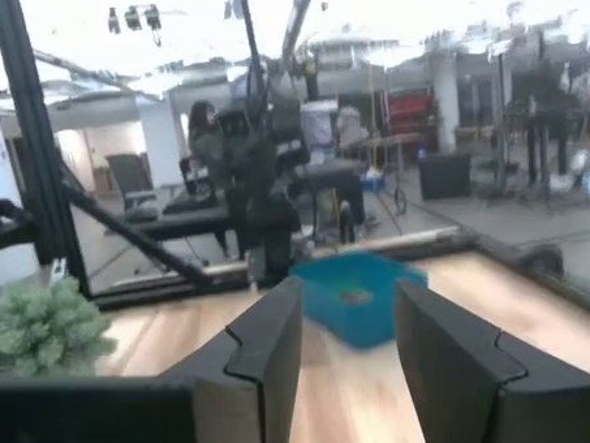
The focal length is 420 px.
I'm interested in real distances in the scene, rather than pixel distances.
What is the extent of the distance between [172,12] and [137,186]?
174.8 centimetres

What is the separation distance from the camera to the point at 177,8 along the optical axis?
13.009ft

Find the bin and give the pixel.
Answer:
(349, 296)

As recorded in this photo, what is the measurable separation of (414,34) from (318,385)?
4.40 m

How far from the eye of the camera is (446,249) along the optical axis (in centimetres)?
78.6

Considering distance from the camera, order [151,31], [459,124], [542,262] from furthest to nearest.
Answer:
[459,124] > [151,31] > [542,262]

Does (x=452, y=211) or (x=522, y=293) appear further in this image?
(x=452, y=211)

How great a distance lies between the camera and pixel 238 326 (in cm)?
7.6

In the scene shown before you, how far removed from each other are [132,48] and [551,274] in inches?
172.96

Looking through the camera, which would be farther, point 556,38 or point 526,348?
point 556,38

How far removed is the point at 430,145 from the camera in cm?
438.6

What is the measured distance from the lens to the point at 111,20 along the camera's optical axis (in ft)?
13.12

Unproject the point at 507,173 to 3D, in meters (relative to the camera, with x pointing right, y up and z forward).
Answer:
(2.223, 0.497, 4.325)

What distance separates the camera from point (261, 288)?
0.75 metres

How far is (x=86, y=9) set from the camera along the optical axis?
399.6 cm

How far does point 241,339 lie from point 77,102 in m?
4.73

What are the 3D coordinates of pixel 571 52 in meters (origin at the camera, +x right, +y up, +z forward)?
(2.717, 1.659, 4.021)

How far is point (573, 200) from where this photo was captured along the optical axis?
12.543 feet
